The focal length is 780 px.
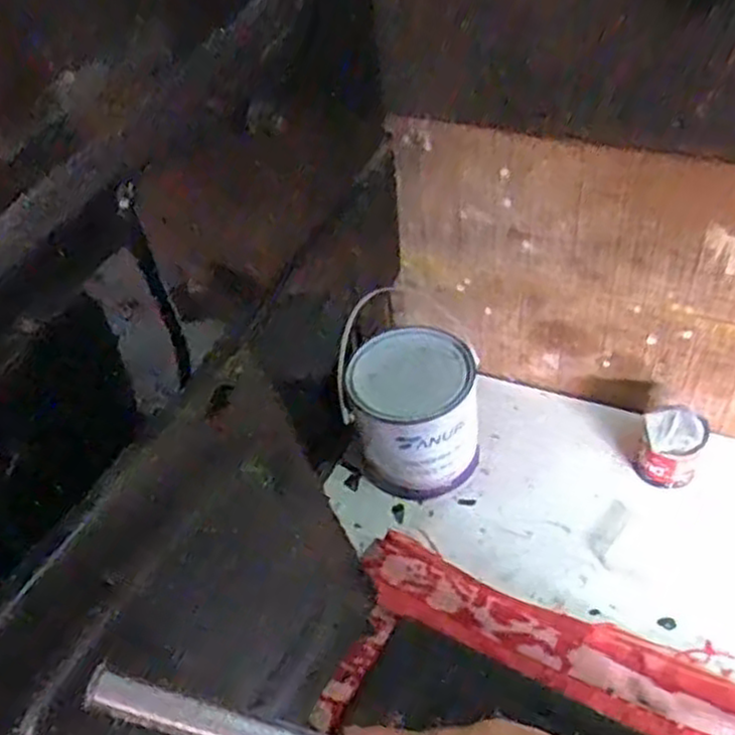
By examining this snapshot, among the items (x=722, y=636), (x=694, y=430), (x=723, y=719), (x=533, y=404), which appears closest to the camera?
(x=723, y=719)

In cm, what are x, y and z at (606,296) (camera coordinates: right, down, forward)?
(26.5, -7.5, 87.3)

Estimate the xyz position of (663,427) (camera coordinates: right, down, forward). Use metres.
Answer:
(0.331, 0.070, 0.863)

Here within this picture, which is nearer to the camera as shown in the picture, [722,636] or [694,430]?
[722,636]

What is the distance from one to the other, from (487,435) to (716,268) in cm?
32.4

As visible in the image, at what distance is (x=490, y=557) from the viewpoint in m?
0.857

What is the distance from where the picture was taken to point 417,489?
0.923 m

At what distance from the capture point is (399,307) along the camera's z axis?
1020 mm

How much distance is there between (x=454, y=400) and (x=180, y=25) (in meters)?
0.454

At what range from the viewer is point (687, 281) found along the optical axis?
0.808 meters

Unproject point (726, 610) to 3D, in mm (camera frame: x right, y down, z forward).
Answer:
(373, 254, 777)

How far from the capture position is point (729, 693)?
70.7cm

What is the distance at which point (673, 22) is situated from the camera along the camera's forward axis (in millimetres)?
650

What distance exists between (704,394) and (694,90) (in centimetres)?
35.0

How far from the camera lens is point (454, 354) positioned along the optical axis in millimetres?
893

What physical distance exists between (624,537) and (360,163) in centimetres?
50.7

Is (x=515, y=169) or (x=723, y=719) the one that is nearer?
(x=723, y=719)

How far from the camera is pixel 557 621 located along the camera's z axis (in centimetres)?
76.8

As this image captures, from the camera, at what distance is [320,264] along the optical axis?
0.996m

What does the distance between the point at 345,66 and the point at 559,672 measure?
0.632 meters

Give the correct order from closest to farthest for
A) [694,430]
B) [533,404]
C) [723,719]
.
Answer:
[723,719] → [694,430] → [533,404]

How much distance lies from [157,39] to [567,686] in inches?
29.78

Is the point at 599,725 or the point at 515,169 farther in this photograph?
the point at 515,169
